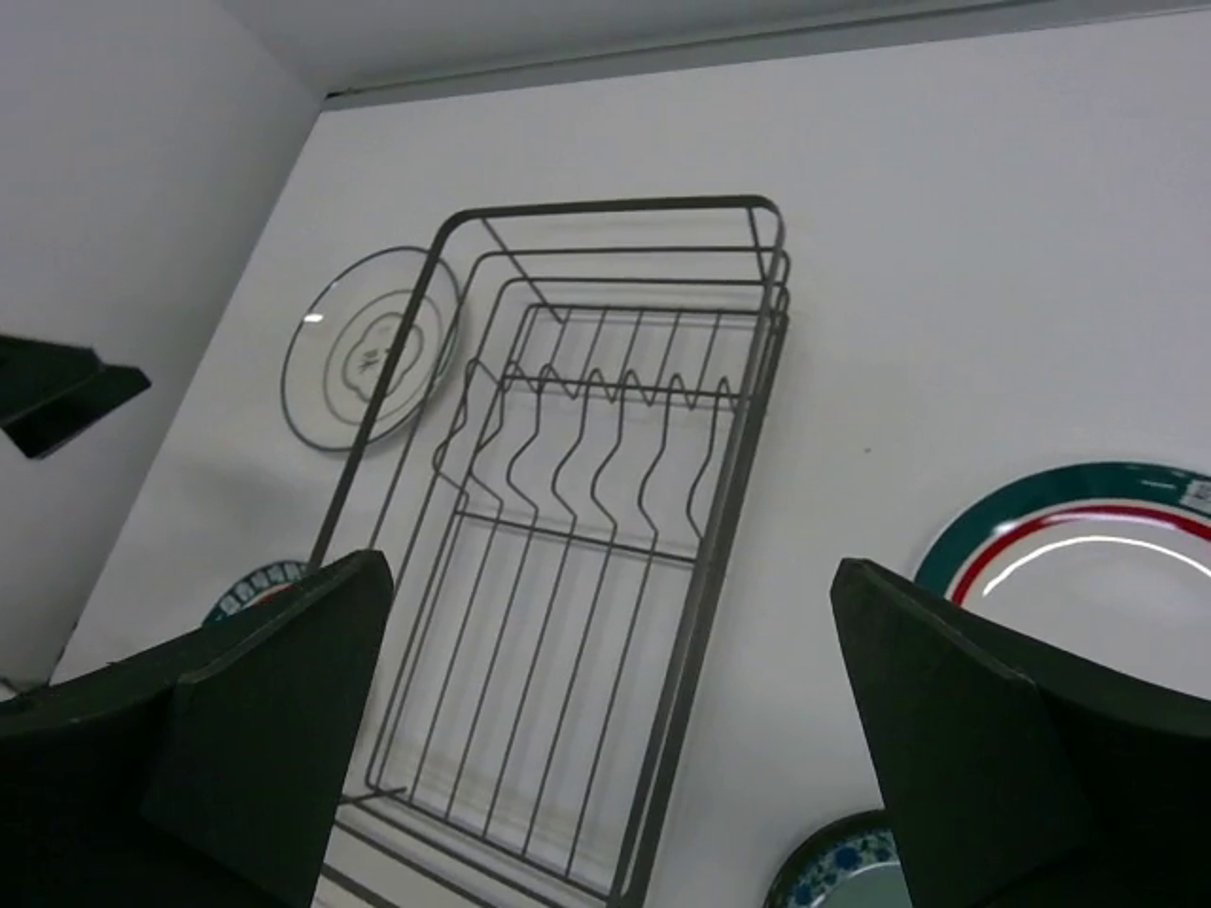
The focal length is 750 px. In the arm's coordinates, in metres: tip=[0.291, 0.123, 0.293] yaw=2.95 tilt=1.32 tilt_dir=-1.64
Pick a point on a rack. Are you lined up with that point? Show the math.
Rack: at (561, 543)
Where the gripper would land if lowered vertically: (856, 716)
Error right in the image ≈ -0.181 m
Error up in the image ≈ 0.122 m
Image right, in the arm's axes = (cos(yaw), sin(yaw)) = (cos(2.95), sin(2.95)) = (-0.982, 0.190)
Image up, in the arm's axes = (-sin(yaw), cos(yaw)) = (-0.190, -0.982)
Move = error right · image right + error up · image up = -0.181 · (-0.982, 0.190) + 0.122 · (-0.190, -0.982) = (0.155, -0.154) m
New position = tip + move = (0.291, 0.123) + (0.155, -0.154) = (0.446, -0.031) m
Distance to move = √(0.155² + (-0.154)²) = 0.218 m
Lined up (within 0.02 m)? 0.218 ≥ 0.02, so no
